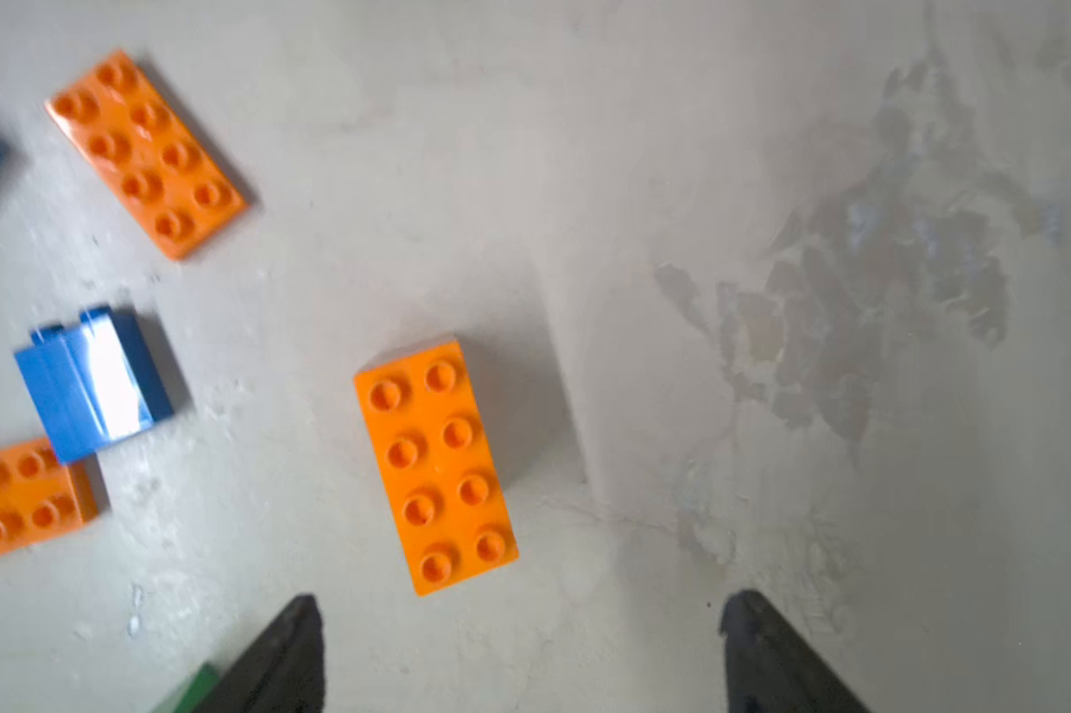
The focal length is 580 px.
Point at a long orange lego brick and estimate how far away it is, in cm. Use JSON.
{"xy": [111, 112], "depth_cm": 20.2}
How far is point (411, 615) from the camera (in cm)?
22.8
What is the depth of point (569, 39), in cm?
24.1
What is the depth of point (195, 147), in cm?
20.7
